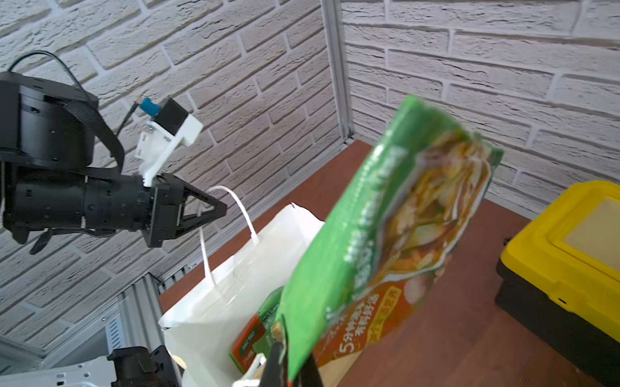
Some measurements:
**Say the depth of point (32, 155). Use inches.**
Roughly 8.5 in from the viewpoint.

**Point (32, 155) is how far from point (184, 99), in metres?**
0.393 m

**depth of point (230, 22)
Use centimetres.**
Roughly 57.0 cm.

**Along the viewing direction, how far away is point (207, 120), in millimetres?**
Roughly 625 mm.

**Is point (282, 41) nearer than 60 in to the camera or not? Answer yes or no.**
Yes

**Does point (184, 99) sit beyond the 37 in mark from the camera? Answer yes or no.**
No

